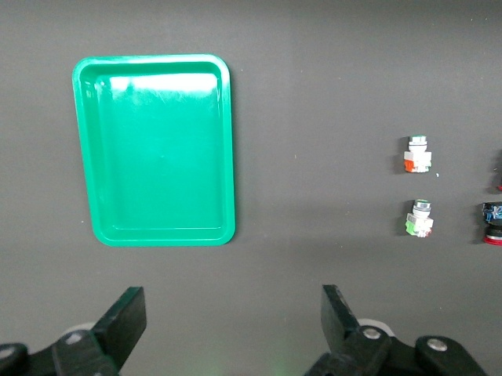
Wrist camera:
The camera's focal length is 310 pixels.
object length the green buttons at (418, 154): 0.06 m
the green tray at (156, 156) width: 0.26 m
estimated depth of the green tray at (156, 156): 0.55 m
